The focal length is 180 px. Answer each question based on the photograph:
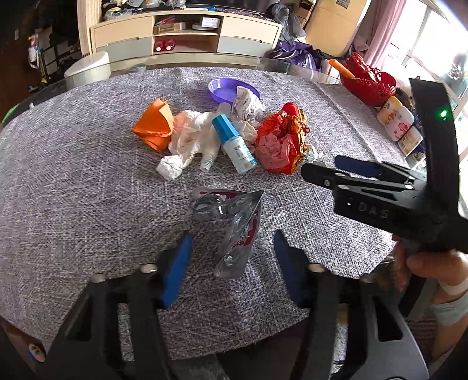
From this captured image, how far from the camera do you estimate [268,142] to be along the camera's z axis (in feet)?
0.553

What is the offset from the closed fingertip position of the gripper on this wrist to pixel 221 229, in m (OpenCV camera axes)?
(-0.010, -0.003, 0.006)

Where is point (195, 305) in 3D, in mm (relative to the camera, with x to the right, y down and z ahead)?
(-27, 81, 103)

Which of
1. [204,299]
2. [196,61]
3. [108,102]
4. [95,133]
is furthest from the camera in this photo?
[196,61]

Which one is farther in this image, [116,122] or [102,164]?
[116,122]

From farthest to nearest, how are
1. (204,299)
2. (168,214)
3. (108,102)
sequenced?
(108,102), (168,214), (204,299)

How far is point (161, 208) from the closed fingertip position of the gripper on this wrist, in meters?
0.061

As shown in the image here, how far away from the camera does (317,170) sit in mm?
148

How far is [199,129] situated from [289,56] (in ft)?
5.092

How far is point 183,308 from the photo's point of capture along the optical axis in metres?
0.100

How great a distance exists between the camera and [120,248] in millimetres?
111

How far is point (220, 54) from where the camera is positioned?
113.7cm

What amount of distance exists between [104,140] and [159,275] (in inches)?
6.56

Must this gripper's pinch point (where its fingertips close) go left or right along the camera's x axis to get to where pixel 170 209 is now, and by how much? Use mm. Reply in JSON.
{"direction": "left", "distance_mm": 51}

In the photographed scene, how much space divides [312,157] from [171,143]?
6.08 inches

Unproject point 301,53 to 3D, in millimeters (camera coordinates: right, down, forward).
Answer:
(596, -1211, 1205)

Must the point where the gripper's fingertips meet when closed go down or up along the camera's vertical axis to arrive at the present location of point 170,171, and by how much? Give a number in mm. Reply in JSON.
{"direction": "up", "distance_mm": 49}

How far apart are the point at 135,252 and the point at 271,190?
0.129 metres

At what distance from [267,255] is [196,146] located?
0.364ft

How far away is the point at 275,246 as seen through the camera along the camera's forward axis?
113mm

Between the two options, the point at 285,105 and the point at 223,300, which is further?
the point at 285,105

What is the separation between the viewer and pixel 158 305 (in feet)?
0.200

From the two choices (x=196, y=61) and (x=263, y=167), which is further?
(x=196, y=61)

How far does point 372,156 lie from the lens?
249 mm

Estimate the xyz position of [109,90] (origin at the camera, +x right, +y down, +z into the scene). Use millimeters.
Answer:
(-201, -158, 207)

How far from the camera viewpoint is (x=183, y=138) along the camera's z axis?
0.160 meters

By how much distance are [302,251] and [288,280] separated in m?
0.018
